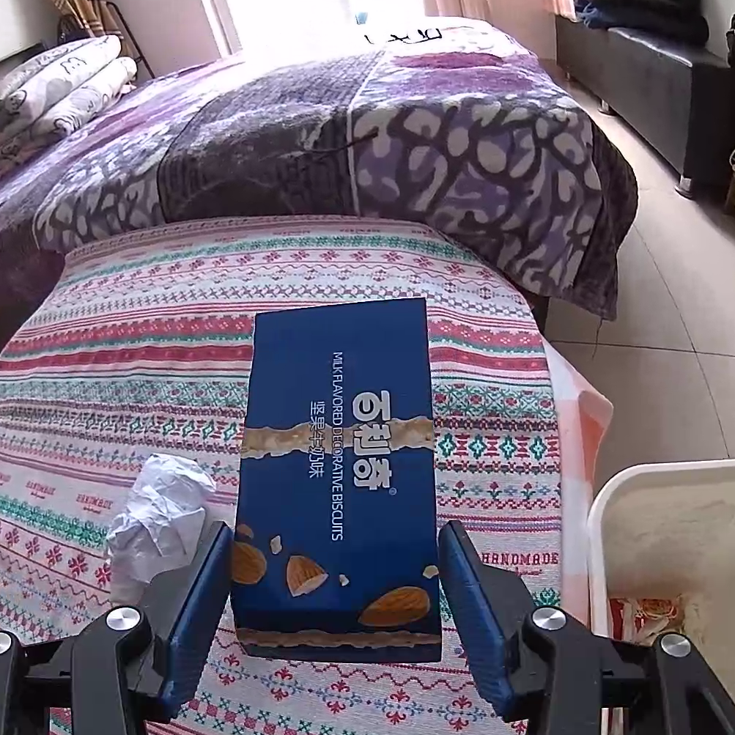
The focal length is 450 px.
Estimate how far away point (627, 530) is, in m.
0.269
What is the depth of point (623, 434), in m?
0.515
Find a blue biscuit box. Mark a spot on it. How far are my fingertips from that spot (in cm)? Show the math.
Where the fingertips would meet: at (343, 545), depth ≈ 12.9 cm
Blue biscuit box: at (337, 503), depth ≈ 11.6 cm
Forward = object depth − fingertip depth = 11.6 − 12.9 = -1.3 cm
Right of the fingertips ≈ -0.2 cm
Down from the fingertips ≈ -1.5 cm
Total distance = √(forward² + right² + down²) = √((-1.3)² + (-0.2)² + (-1.5)²) = 2.0 cm
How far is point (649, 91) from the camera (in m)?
0.773
